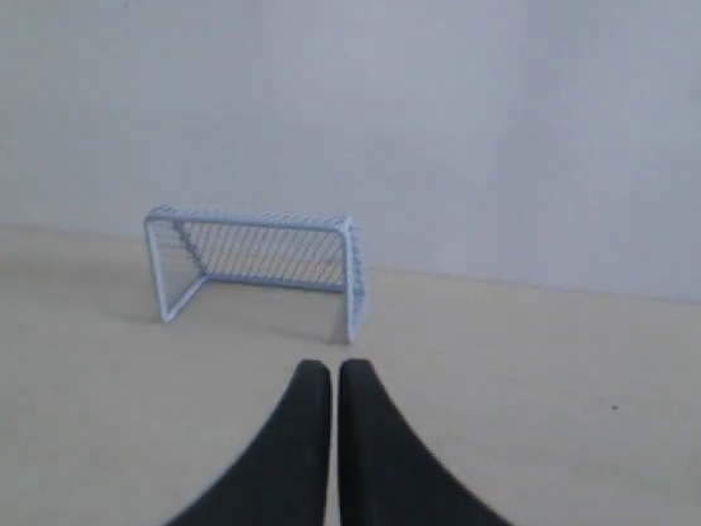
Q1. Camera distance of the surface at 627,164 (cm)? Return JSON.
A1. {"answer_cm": 62.0}

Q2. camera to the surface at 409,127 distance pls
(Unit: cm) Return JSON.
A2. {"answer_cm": 65.8}

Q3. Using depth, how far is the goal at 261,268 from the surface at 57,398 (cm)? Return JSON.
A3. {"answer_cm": 26.8}

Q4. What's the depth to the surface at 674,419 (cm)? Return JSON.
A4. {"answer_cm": 52.2}

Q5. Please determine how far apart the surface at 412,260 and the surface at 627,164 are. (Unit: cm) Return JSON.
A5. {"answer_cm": 24.9}

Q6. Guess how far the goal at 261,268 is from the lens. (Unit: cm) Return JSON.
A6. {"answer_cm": 75.5}

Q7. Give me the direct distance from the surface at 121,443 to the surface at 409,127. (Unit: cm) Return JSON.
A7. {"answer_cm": 40.6}

